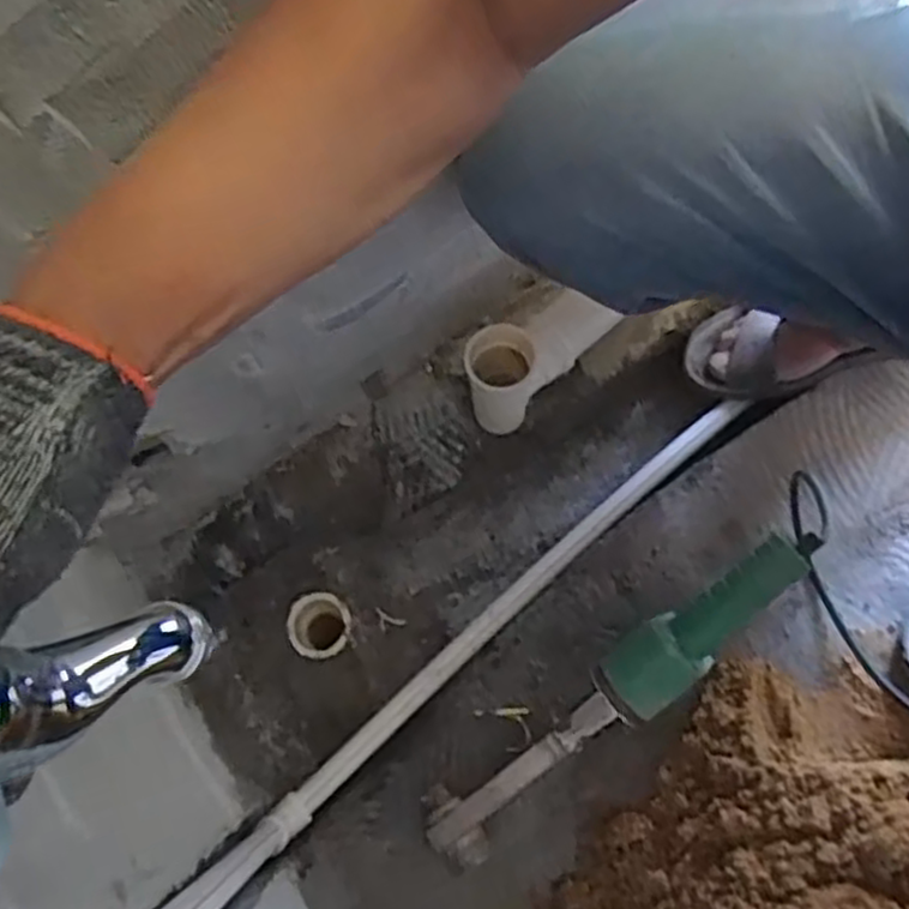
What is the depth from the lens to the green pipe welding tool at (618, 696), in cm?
59.2
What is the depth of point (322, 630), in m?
0.738
